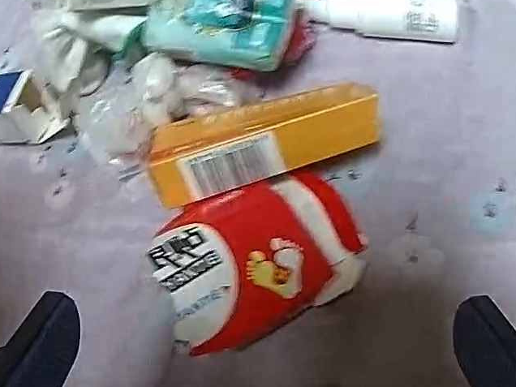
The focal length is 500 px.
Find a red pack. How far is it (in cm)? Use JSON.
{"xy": [250, 256], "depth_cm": 19.5}
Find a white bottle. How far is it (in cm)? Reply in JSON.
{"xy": [376, 10], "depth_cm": 27.5}
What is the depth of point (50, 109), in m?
0.295
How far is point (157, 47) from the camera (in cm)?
25.3
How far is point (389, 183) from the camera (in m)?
0.234
